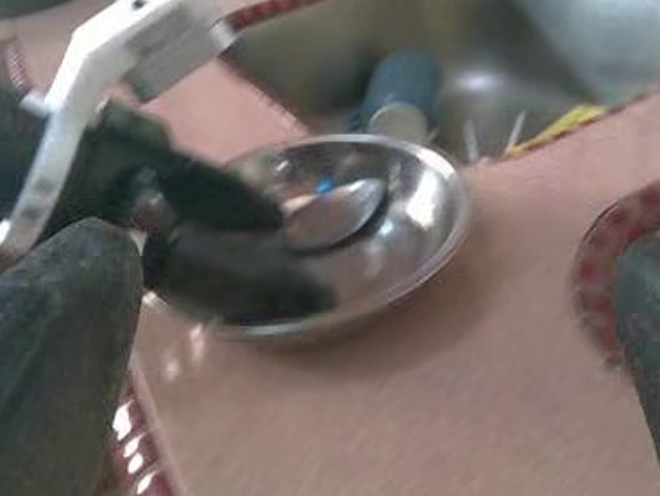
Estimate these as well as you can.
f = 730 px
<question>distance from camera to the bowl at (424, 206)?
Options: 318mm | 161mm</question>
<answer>318mm</answer>
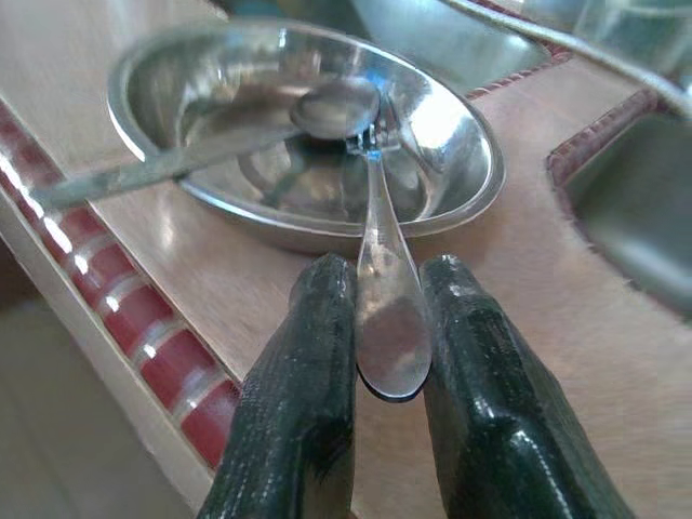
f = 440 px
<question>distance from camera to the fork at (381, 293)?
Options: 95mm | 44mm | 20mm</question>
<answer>95mm</answer>
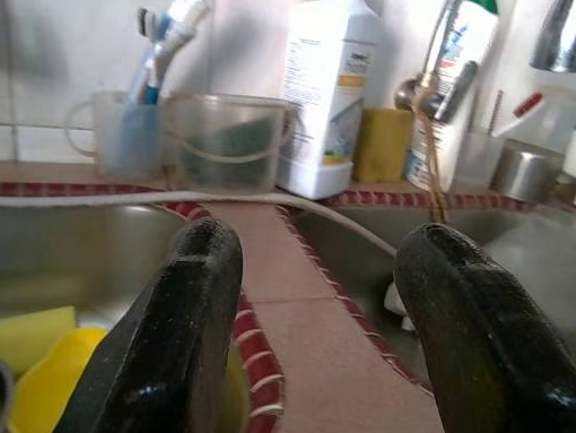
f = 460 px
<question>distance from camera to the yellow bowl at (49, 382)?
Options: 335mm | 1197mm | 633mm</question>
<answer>335mm</answer>
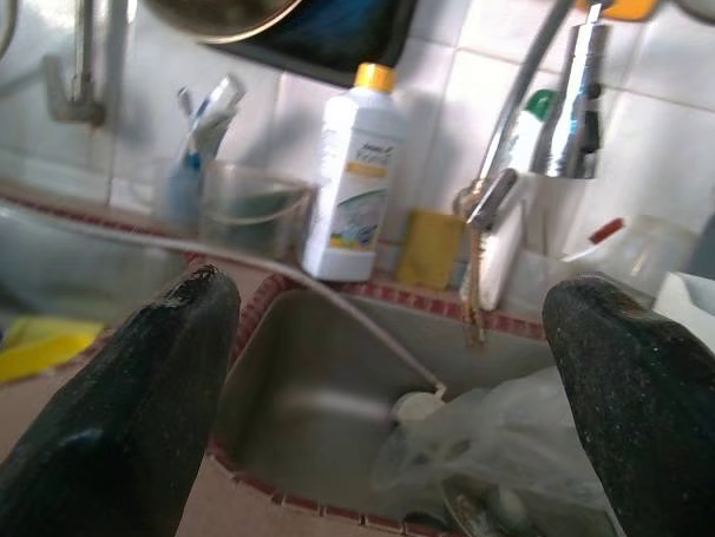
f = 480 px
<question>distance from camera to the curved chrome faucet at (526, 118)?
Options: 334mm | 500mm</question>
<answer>500mm</answer>
